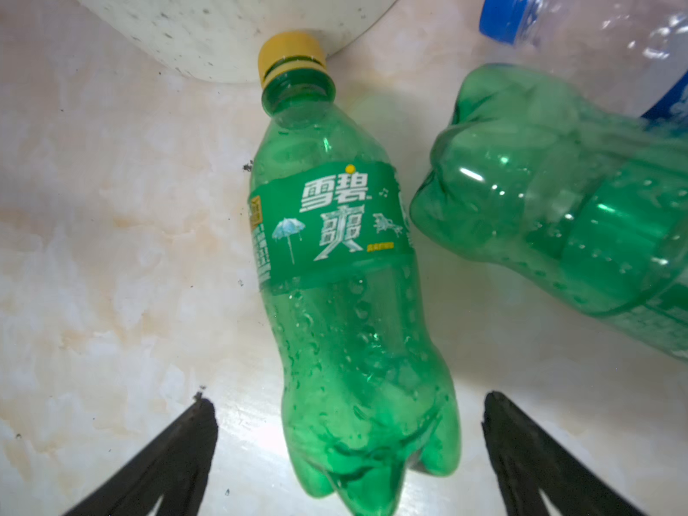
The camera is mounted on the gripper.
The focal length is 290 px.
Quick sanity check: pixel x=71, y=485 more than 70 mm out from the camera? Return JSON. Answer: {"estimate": true}
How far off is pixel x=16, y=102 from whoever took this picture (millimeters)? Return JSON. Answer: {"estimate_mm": 194}
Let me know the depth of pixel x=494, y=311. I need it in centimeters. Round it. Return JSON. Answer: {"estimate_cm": 13}
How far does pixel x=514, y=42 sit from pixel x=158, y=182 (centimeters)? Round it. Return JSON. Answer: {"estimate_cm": 20}
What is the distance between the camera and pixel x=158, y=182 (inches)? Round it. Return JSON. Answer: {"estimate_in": 7}
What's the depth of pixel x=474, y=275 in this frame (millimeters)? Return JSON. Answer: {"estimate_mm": 135}
